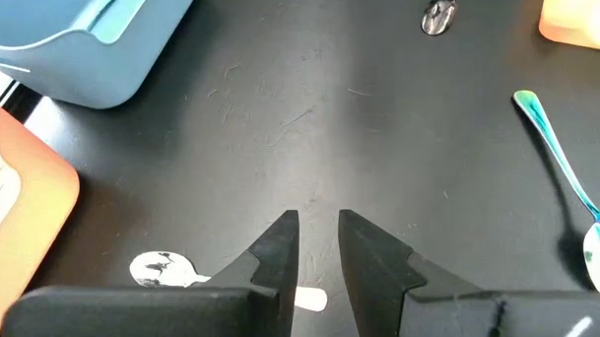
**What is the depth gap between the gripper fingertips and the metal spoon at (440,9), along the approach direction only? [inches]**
Approx. 12.6 in

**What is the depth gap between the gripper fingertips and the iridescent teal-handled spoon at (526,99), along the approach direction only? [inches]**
Approx. 8.9 in

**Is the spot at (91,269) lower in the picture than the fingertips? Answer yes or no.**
Yes

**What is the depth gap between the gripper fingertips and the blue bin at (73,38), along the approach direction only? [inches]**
Approx. 8.0 in

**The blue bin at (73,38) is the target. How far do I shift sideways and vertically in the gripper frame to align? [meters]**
Left: 0.201 m, then up: 0.067 m

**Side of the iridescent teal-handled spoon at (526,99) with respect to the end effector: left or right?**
Right

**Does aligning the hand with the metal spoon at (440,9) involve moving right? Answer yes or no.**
Yes

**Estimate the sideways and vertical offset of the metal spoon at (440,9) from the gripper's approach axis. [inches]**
Right: 6.7 in, then up: 4.1 in

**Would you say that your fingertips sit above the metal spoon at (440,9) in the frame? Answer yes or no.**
No

